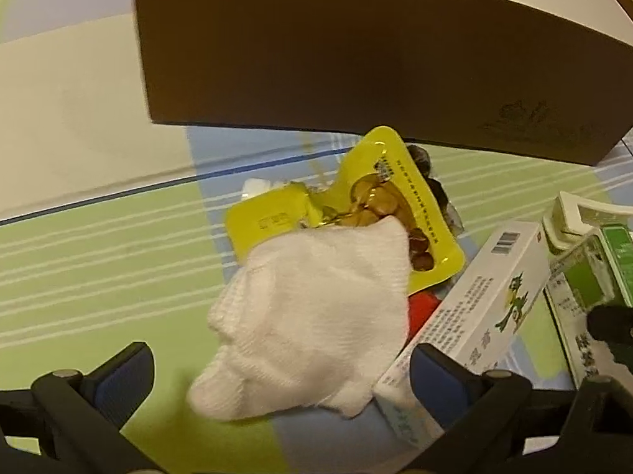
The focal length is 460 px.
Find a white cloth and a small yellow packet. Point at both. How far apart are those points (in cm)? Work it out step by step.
White cloth: pixel (311, 322), depth ≈ 16.4 cm
Small yellow packet: pixel (380, 182), depth ≈ 21.3 cm
Difference across the image ≈ 6.7 cm
Depth difference = 21.3 - 16.4 = 4.9 cm
Distance = √(difference across the image² + depth difference²) = √(6.7² + 4.9²) = 8.3 cm
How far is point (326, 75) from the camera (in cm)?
24.1
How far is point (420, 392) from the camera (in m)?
0.12
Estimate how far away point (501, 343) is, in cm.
20.2
